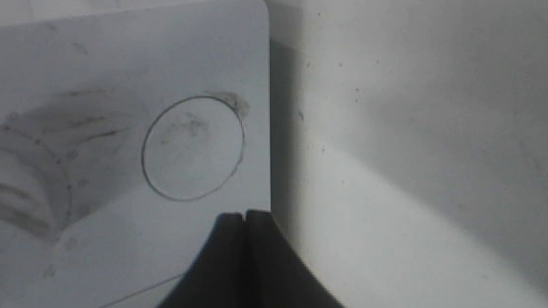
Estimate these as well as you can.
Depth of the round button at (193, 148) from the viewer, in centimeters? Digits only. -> 15.3
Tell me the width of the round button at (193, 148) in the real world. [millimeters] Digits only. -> 36
